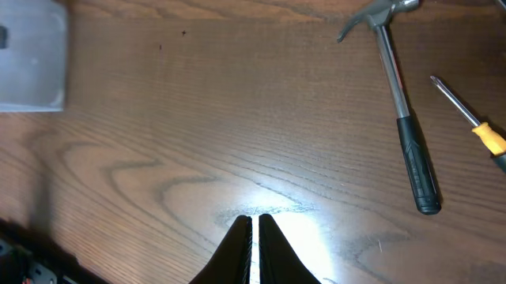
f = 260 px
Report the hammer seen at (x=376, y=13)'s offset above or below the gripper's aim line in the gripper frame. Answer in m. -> up: 0.080 m
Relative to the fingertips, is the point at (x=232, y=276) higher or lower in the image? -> lower
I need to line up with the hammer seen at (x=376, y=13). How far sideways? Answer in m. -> right: 0.105 m
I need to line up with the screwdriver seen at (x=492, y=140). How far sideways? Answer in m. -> right: 0.177 m
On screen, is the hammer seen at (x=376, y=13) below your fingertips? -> no
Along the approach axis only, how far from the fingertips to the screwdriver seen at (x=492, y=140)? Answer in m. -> around 0.099 m
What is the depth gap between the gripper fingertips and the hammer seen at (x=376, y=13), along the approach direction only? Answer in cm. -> around 16.9 cm
